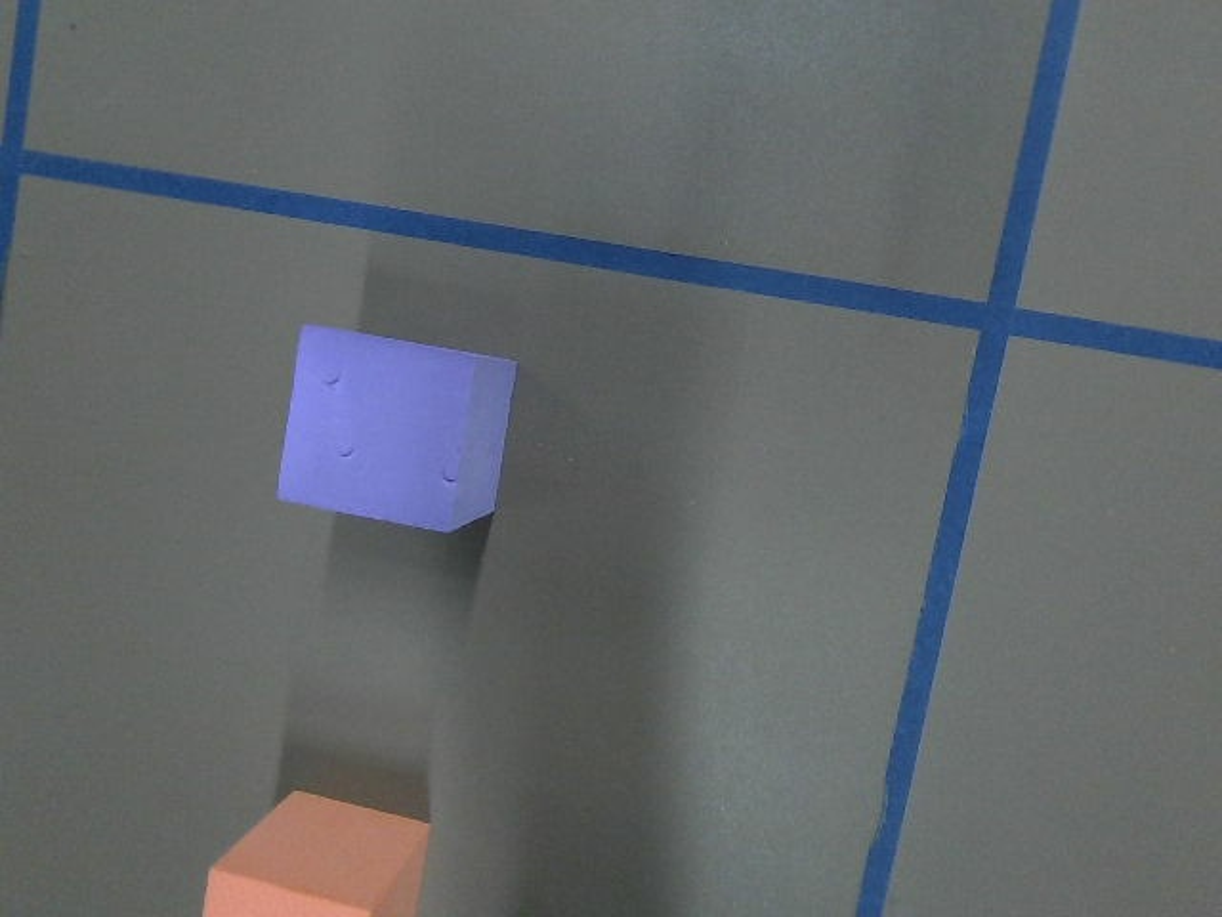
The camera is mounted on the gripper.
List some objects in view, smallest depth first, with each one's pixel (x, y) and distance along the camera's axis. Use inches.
- purple cube: [382, 428], 11.6 in
- orange cube: [310, 856], 12.9 in

